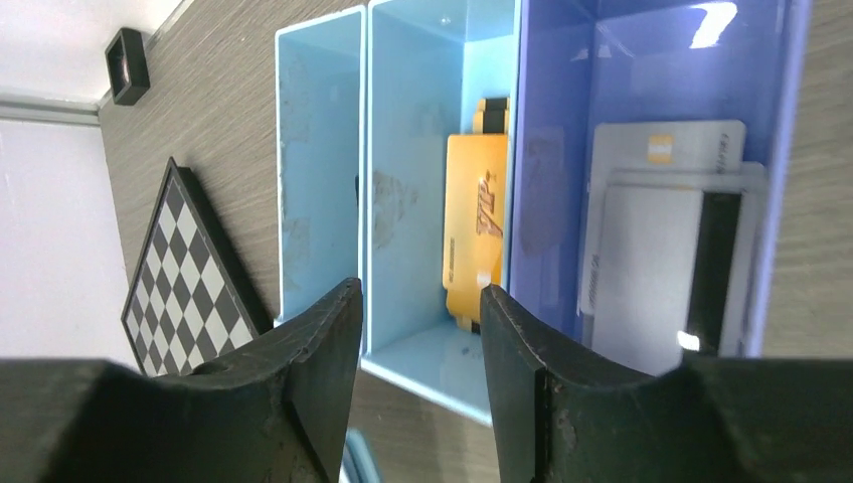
(1) If paper is unrolled rightward across the image from beyond both, which of the grey card seen at (664,161) or the orange card seen at (475,231) vanishes under it second?
Solution: The grey card
(2) Would a person facing the camera need to reach to their left to get the grey card seen at (664,161)?
Solution: Yes
